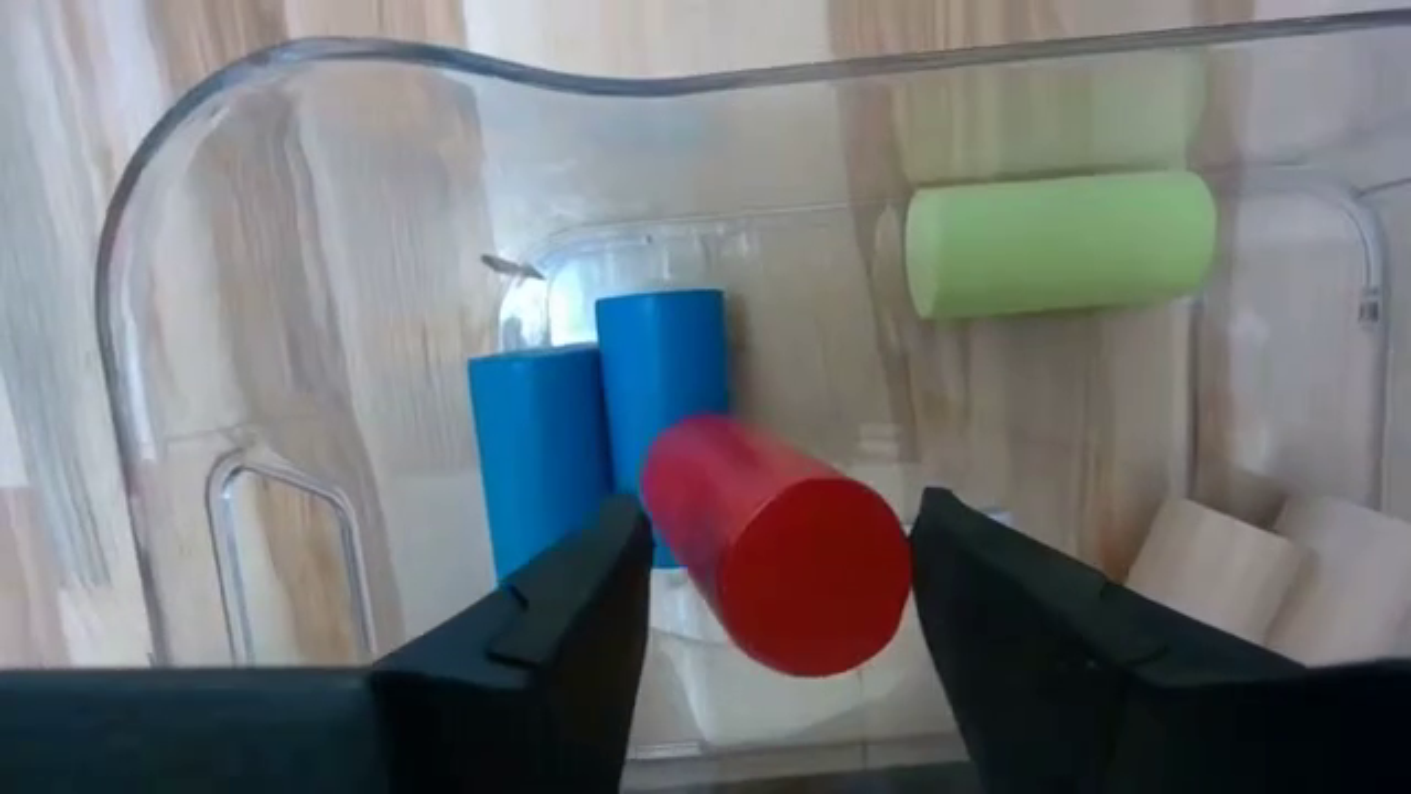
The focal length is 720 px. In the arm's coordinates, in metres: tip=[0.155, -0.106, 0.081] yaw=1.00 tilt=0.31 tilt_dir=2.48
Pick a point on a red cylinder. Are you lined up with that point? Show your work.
Red cylinder: pixel (785, 541)
Going straight down, the gripper lands at: (778, 528)
Error right in the image ≈ -0.001 m
Error up in the image ≈ 0.002 m
Image right, in the arm's axes = (cos(yaw), sin(yaw)) = (cos(1.00), sin(1.00)) = (0.540, 0.841)
Image up, in the arm's axes = (-sin(yaw), cos(yaw)) = (-0.841, 0.540)
Move = error right · image right + error up · image up = -0.001 · (0.540, 0.841) + 0.002 · (-0.841, 0.540) = (-0.002, 0.000) m
Target = tip + move = (0.155, -0.106) + (-0.002, 0.000) = (0.153, -0.106) m
Length of the move = √((-0.002)² + 0.000²) = 0.002 m
Lined up (within 0.02 m)? 0.002 < 0.02, so yes
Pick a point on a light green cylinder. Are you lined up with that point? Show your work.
Light green cylinder: pixel (1059, 243)
Going straight down, the gripper lands at: (778, 528)
Error right in the image ≈ 0.065 m
Error up in the image ≈ 0.051 m
Image right, in the arm's axes = (cos(yaw), sin(yaw)) = (cos(1.00), sin(1.00)) = (0.540, 0.841)
Image up, in the arm's axes = (-sin(yaw), cos(yaw)) = (-0.841, 0.540)
Move = error right · image right + error up · image up = 0.065 · (0.540, 0.841) + 0.051 · (-0.841, 0.540) = (-0.008, 0.082) m
Target = tip + move = (0.155, -0.106) + (-0.008, 0.082) = (0.147, -0.024) m
Length of the move = √((-0.008)² + 0.082²) = 0.082 m
Lined up (within 0.02 m)? 0.082 ≥ 0.02, so no
